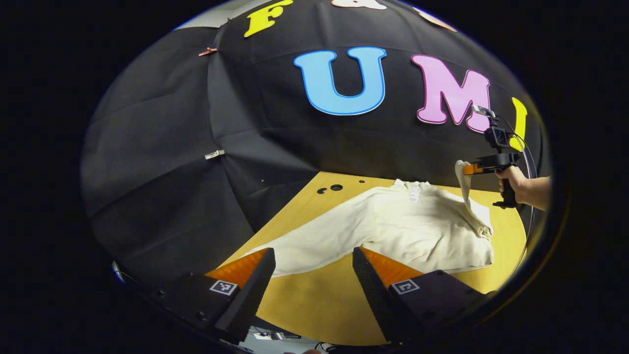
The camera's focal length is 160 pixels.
> Is the wooden table @ [319, 300] nearer to the camera than the black booth wall @ [295, 147], or the other way round?
The wooden table, by the look of it.
> Does the cream long-sleeved garment @ [408, 226] lie farther from the camera than point [202, 263]? (Y/N)
N.
> I wonder if point [299, 128] is further away from the camera than point [391, 149]. (Y/N)
Y.
> How far is point [202, 263] located from point [432, 113]?
They're about 125.8 cm apart.
